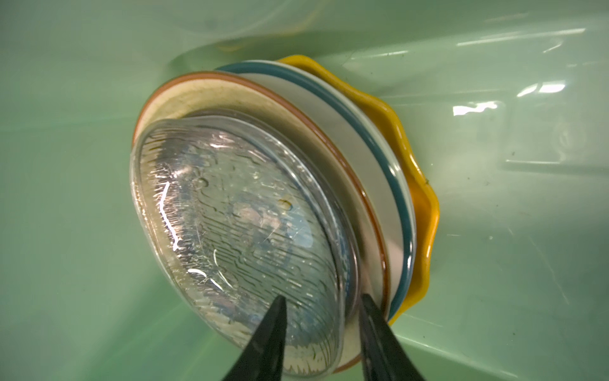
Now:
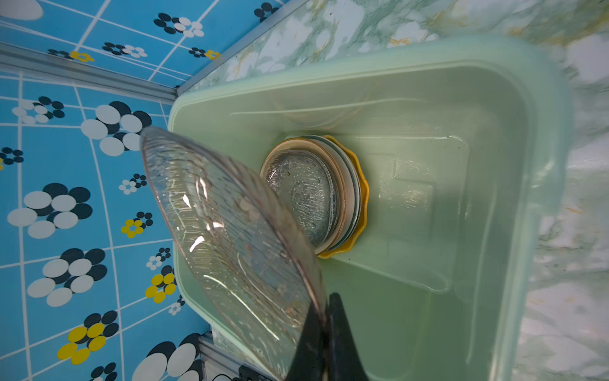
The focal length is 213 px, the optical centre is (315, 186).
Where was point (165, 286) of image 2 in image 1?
hidden
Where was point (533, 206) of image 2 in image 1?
moved
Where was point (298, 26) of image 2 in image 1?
out of view
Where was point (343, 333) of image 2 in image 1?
on the gripper
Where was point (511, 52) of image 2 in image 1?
moved
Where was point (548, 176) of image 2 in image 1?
moved
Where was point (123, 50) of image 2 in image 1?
out of view
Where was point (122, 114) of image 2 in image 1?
out of view
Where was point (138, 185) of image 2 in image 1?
out of view
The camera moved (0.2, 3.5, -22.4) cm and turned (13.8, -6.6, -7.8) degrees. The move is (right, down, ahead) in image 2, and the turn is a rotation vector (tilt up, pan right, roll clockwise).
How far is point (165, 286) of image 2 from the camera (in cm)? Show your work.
In image 1: hidden, so can't triangulate
Depth: about 62.6 cm
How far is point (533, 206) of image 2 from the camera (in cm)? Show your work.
In image 1: it moved, so can't triangulate
Depth: about 9.8 cm
